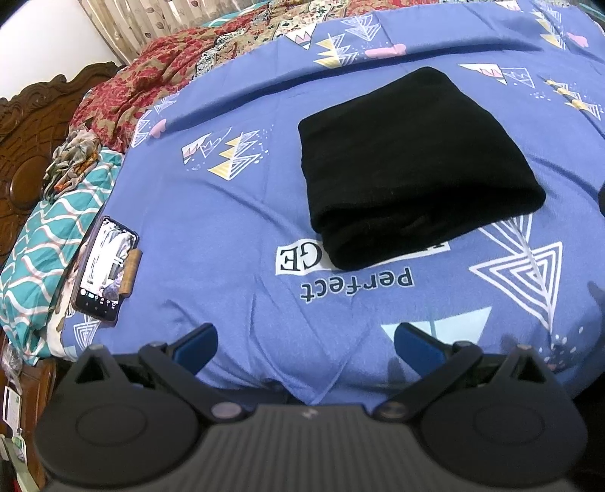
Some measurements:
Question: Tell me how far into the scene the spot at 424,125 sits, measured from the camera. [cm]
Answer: I'd say 22.4 cm.

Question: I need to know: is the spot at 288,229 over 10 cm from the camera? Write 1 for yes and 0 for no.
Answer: 1

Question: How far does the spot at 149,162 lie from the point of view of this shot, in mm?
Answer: Somewhere near 561 mm.

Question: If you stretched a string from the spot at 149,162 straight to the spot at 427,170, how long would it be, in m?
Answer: Just about 0.618 m.

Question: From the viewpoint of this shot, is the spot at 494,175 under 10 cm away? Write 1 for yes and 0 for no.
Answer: 0

